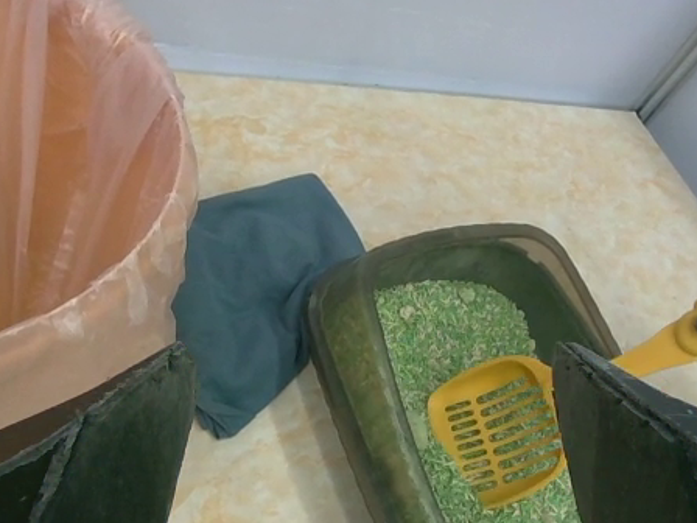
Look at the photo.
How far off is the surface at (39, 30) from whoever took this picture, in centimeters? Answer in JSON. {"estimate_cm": 32.2}
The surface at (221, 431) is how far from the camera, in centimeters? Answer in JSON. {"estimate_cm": 45.0}
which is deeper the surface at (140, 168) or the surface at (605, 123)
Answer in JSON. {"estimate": "surface at (605, 123)"}
